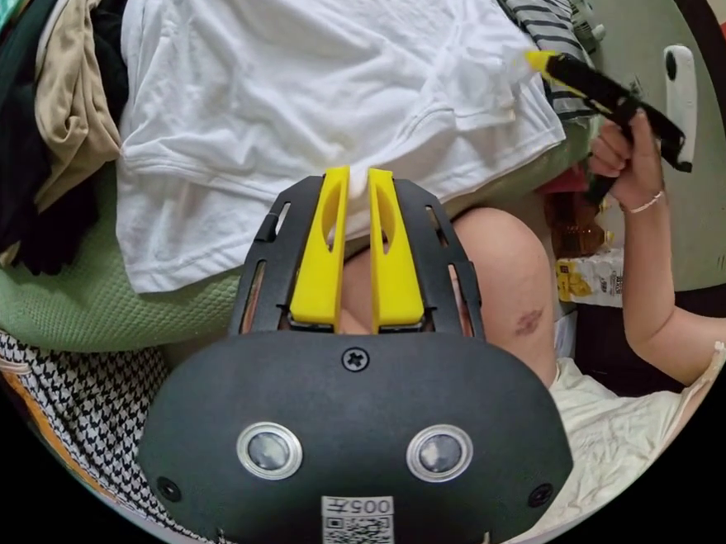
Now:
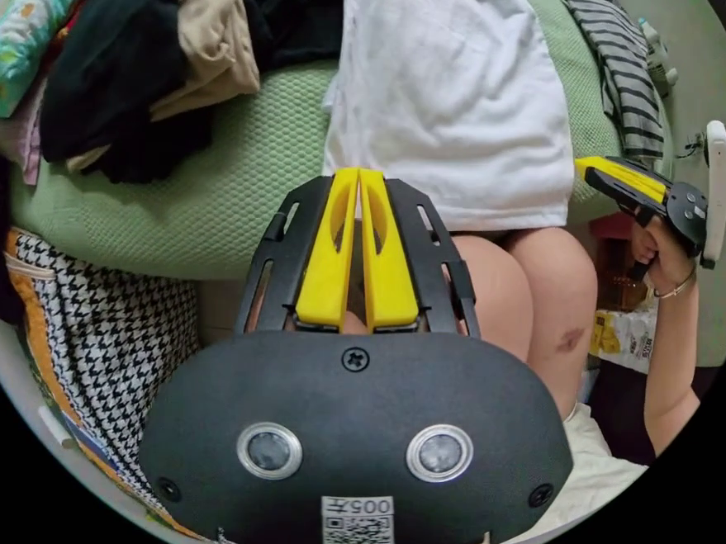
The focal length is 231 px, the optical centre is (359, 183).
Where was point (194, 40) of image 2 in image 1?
[46, 122]
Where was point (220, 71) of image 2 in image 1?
[76, 147]
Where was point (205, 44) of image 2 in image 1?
[54, 125]
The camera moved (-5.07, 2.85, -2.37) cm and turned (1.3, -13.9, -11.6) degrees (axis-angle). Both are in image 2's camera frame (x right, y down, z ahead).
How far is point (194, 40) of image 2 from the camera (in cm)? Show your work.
Same point in image 1: (46, 122)
Lens distortion: too large to triangulate
Estimated depth ≈ 12.3 cm
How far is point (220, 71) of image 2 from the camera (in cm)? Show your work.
Same point in image 1: (76, 147)
Lens distortion: too large to triangulate
Estimated depth ≈ 14.3 cm
